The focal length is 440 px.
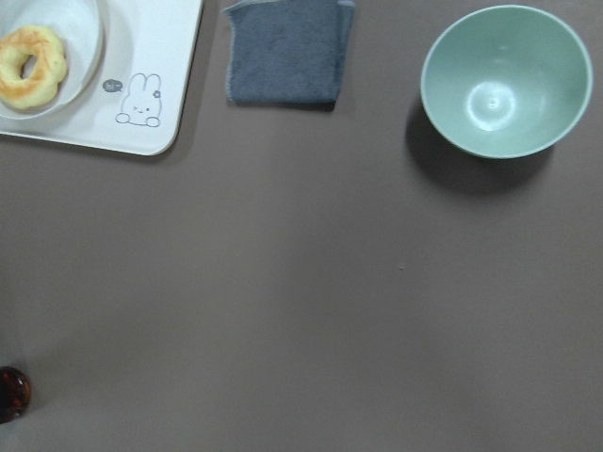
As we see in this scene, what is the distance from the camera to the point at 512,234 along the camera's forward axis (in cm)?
41.0

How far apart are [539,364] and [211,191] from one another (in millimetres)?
368

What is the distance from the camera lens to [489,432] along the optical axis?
0.40m

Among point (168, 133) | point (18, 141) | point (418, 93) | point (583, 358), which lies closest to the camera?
point (583, 358)

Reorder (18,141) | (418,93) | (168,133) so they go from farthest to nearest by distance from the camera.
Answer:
(18,141), (168,133), (418,93)

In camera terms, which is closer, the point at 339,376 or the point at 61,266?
the point at 339,376

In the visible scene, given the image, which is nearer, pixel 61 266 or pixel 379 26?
pixel 379 26

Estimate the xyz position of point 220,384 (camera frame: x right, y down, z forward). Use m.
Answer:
(-0.088, 0.170, 0.463)

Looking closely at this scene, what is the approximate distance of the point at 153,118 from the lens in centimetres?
51.2

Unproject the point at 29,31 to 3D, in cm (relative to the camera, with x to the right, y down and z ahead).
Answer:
(-33.4, -23.7, 53.0)

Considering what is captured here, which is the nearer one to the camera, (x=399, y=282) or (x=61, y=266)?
(x=399, y=282)

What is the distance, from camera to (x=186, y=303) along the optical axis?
480mm

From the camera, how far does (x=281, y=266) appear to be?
459mm

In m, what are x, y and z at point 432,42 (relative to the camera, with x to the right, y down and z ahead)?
(0.133, -0.186, 0.445)

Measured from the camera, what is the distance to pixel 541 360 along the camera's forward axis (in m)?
0.39

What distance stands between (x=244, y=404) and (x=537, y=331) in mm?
295

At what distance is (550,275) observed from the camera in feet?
1.31

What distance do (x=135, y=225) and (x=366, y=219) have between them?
26.7 centimetres

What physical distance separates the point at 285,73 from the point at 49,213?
1.098ft

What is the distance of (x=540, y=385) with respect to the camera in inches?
15.45

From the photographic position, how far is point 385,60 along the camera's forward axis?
0.45 m

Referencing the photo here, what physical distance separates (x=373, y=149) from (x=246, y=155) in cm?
13.9

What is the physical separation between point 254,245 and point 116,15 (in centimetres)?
34.1
